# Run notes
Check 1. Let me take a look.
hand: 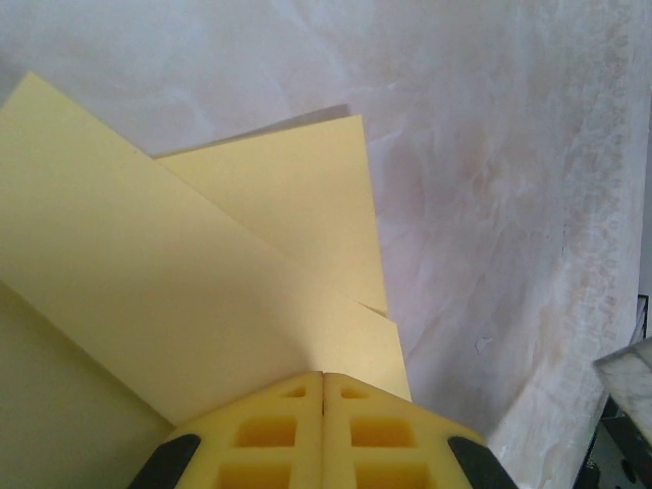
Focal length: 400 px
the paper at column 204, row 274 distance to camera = 3 inches.
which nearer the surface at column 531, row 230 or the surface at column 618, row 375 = The surface at column 618, row 375.
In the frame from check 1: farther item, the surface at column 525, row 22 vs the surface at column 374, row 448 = The surface at column 525, row 22.
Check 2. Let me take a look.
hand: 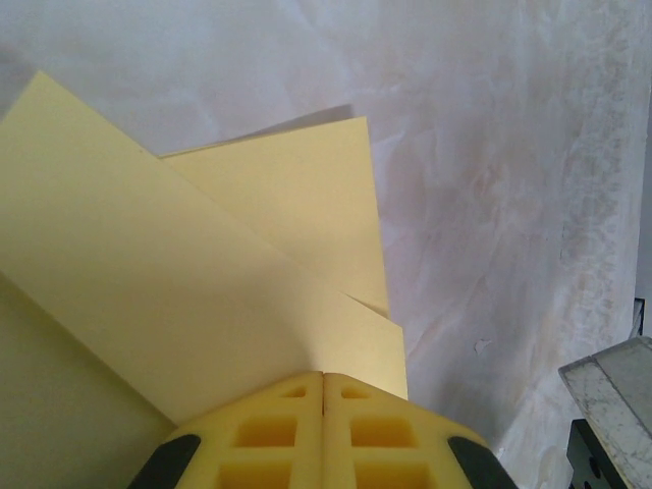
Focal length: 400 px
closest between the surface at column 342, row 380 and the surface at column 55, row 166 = The surface at column 55, row 166.
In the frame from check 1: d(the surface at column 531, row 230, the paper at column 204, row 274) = 7 inches.
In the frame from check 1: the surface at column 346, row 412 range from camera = 3 inches.
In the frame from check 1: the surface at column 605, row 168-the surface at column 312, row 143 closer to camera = The surface at column 312, row 143.
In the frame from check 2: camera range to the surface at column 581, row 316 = 12 inches.
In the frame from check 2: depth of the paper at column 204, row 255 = 3 inches.
